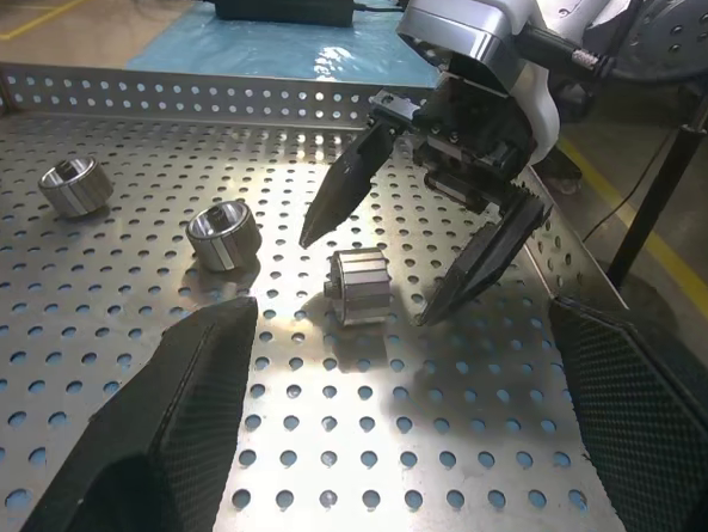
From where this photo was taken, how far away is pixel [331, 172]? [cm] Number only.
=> 23.9
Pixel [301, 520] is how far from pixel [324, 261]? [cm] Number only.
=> 14.2
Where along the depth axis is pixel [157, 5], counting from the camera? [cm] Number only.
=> 74.1
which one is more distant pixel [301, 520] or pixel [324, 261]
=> pixel [324, 261]
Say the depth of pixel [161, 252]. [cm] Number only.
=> 26.3
